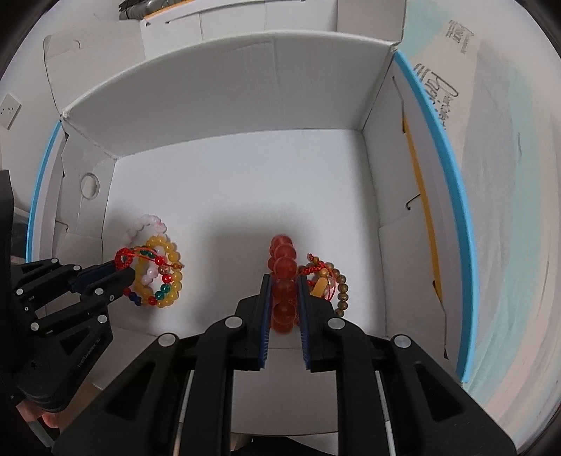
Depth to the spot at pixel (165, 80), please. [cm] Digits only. 12.8
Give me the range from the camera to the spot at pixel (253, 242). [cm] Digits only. 19.4
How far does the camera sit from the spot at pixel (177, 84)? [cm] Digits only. 13.7
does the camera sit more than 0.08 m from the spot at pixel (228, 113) yes
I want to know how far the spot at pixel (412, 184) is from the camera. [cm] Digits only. 12.6
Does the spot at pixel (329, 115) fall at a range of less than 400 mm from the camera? yes
